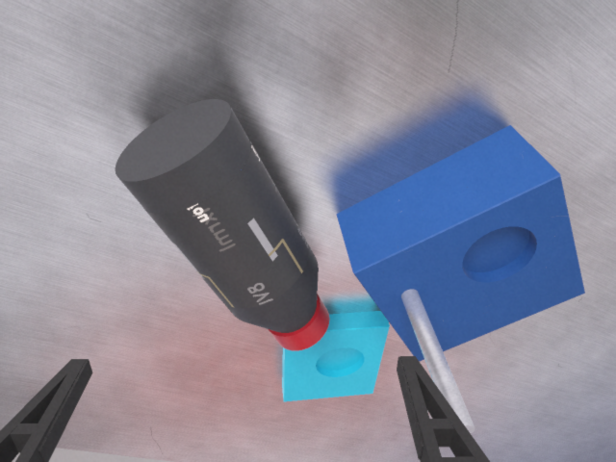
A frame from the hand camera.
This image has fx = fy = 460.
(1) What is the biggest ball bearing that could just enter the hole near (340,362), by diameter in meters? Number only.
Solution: 0.030
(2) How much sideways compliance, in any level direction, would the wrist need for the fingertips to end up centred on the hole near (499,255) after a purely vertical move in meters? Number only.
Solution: 0.109
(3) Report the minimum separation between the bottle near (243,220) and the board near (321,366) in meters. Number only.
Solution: 0.017
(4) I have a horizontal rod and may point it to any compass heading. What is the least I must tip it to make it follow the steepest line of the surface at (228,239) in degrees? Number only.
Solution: 10
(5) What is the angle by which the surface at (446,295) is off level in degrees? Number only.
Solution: 0
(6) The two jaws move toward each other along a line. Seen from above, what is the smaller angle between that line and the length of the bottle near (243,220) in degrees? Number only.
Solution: 67
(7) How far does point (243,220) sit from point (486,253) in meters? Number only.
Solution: 0.110
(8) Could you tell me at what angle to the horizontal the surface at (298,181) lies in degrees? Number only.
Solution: 0
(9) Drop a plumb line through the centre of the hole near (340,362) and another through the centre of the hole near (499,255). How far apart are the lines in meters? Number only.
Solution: 0.123
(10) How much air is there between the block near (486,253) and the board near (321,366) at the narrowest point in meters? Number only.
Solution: 0.008
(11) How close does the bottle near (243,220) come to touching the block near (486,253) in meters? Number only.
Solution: 0.015
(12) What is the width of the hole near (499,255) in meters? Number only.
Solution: 0.032
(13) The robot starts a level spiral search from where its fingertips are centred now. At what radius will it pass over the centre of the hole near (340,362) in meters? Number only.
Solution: 0.119
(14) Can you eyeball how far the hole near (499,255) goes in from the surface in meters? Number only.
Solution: 0.006
